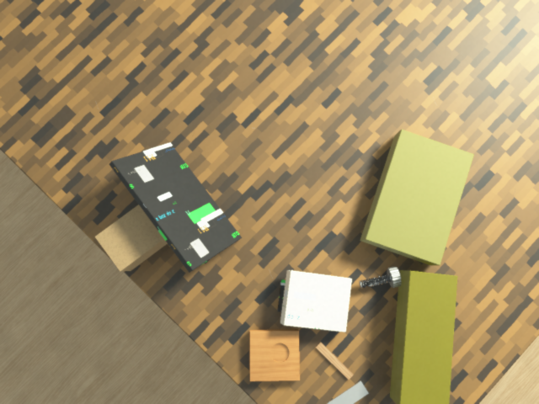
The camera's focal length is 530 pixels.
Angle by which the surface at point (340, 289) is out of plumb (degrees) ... 79
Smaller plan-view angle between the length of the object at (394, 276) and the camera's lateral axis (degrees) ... 12
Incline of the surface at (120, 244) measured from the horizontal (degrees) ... 0
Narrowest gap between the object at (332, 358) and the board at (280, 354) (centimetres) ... 2.5
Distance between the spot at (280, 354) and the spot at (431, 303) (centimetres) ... 22.1
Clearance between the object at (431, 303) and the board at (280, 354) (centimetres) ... 13.2
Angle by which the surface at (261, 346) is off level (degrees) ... 0
